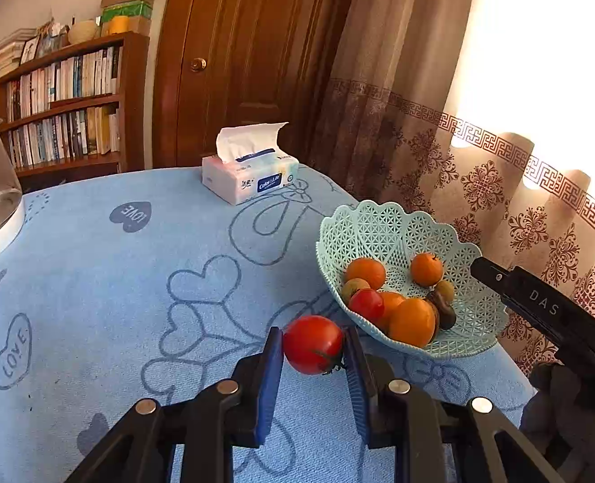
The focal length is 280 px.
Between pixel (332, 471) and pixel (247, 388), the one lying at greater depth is pixel (332, 471).
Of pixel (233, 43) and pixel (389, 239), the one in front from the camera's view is pixel (389, 239).
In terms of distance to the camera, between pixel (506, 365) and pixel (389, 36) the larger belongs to pixel (389, 36).
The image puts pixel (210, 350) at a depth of 198 millimetres.
